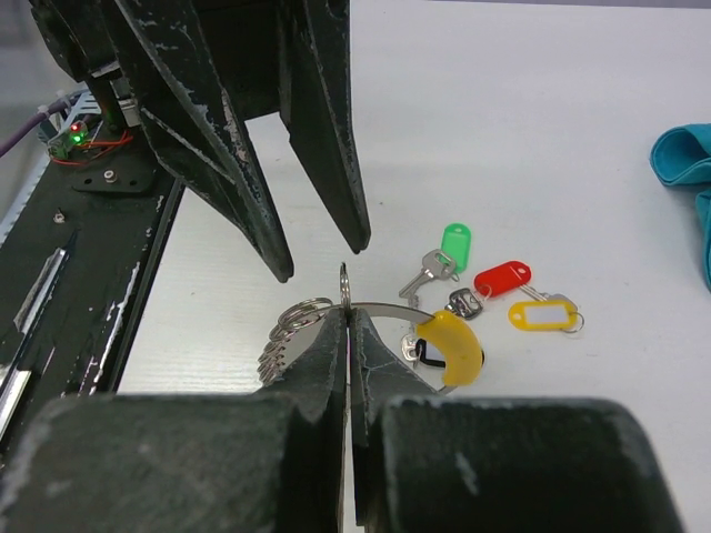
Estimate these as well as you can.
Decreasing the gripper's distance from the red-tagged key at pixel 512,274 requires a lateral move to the right.
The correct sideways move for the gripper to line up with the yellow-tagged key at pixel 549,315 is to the right.
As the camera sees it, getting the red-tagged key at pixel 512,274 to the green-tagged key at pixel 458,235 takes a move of 0.037 m left, 0.031 m up and 0.020 m forward.
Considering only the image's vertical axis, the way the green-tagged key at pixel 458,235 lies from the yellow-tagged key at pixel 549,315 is up.
